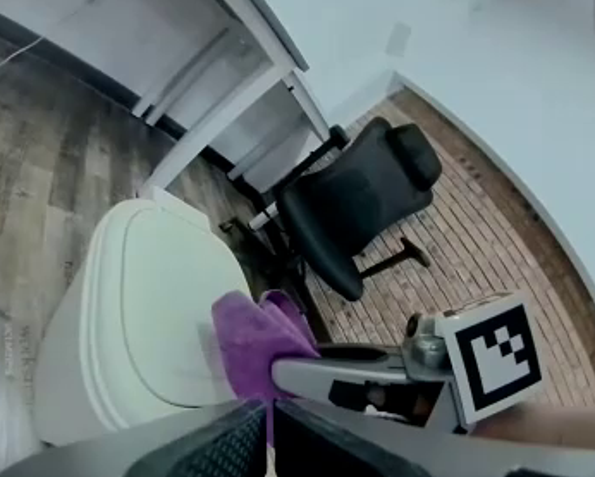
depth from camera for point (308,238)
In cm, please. I'd say 89.6 centimeters.
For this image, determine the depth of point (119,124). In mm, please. The depth is 1039 millimeters.
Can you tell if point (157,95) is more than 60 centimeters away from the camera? yes
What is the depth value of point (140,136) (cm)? Point (140,136) sits about 115.0 centimeters away.
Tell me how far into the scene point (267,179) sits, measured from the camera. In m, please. Roughly 1.971 meters.
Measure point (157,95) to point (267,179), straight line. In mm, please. About 974 millimeters apart.
